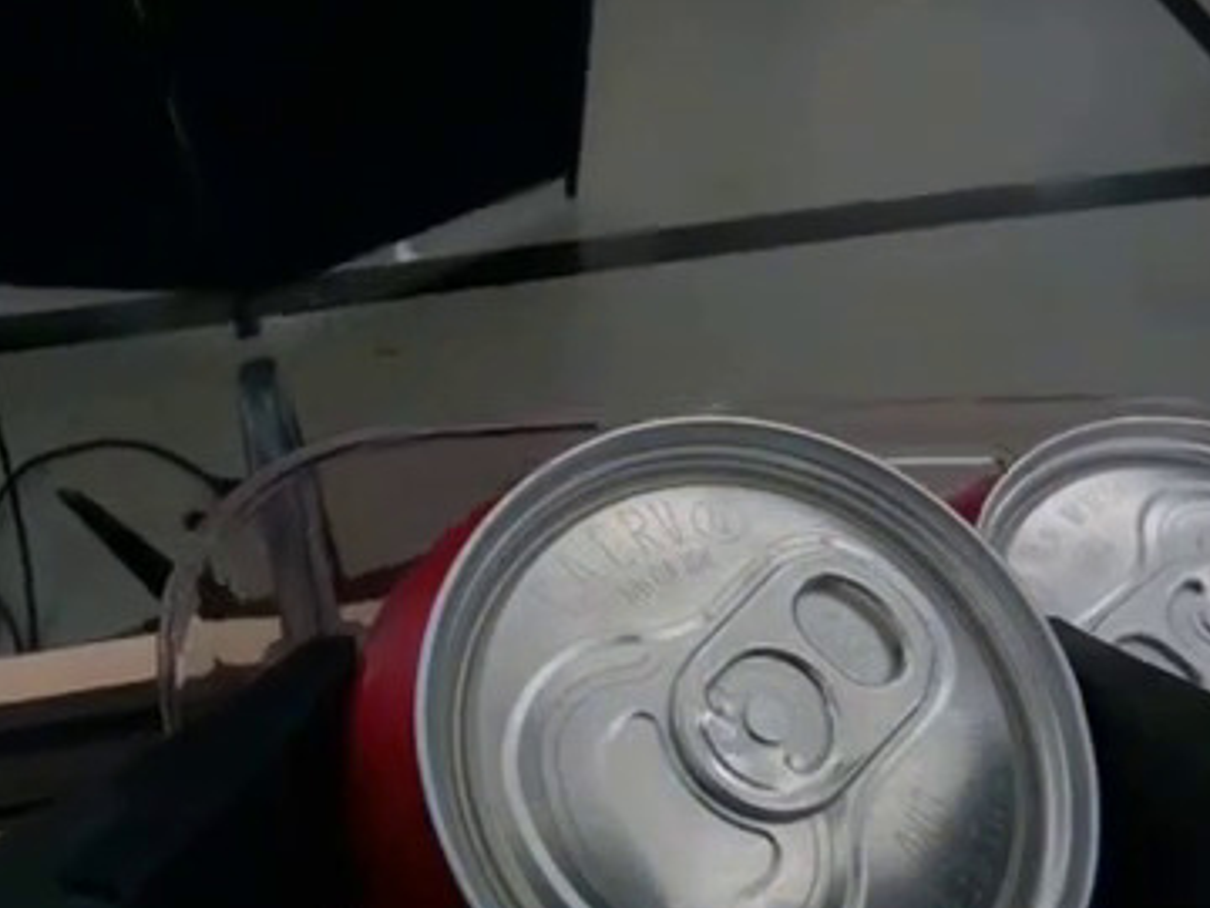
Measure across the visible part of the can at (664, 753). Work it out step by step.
Real size ≈ 5.1 cm
Edges: (418, 753), (1087, 753)
Size in pixels = 1087 - 418 = 669 px
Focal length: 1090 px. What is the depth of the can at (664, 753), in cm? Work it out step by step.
Distance from the camera = focal length × real size / size in pixels = 1090 × 5.1 / 669 = 8.3 cm
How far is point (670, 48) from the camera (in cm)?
170.8
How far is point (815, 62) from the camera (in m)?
1.688
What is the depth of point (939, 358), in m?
1.359
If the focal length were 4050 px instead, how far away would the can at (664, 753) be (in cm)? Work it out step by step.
Distance from the camera = focal length × real size / size in pixels = 4050 × 5.1 / 669 = 30.9 cm
